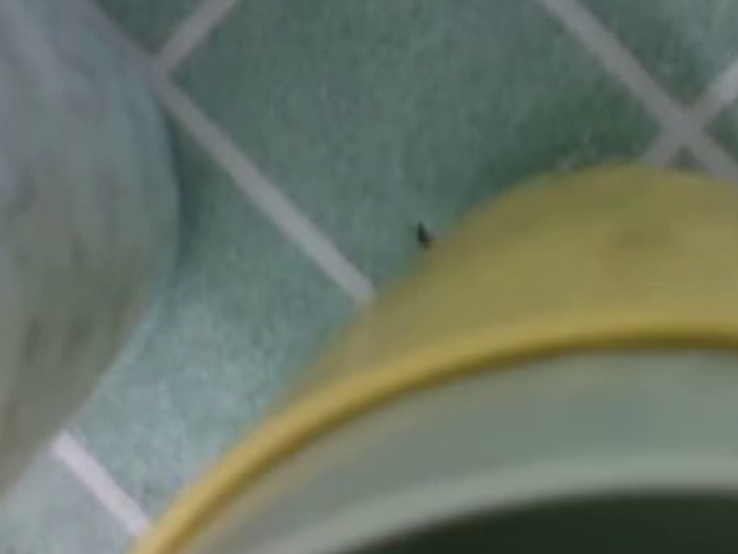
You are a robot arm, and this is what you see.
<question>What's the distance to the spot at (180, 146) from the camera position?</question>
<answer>17.9 cm</answer>
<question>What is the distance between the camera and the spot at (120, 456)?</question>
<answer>18.7 cm</answer>
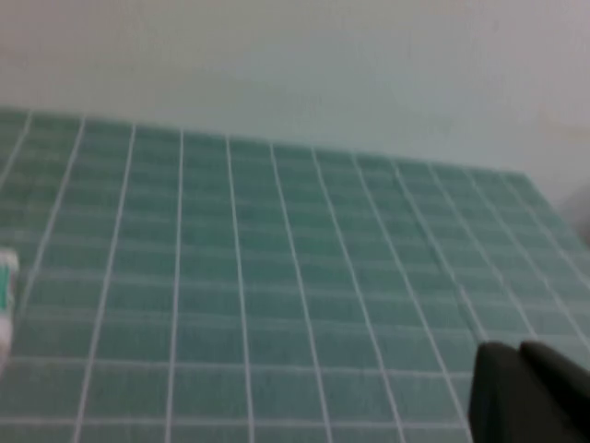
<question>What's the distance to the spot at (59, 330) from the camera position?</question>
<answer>35.7 cm</answer>
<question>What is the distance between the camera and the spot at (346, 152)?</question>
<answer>65.0 cm</answer>
